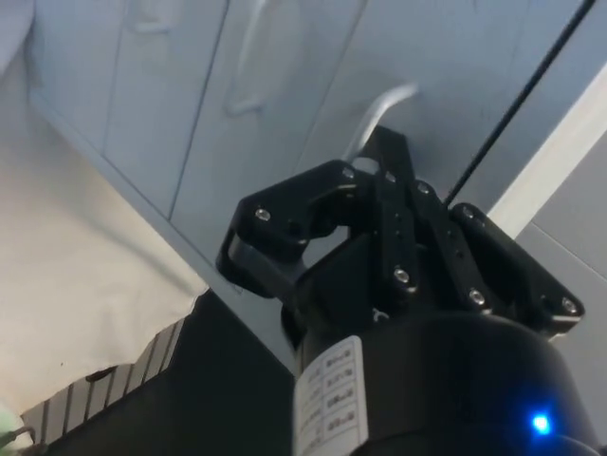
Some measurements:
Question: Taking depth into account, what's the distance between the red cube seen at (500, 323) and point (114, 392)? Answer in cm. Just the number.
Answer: no red cube in view

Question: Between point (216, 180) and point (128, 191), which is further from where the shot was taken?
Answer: point (128, 191)

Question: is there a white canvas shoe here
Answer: nope

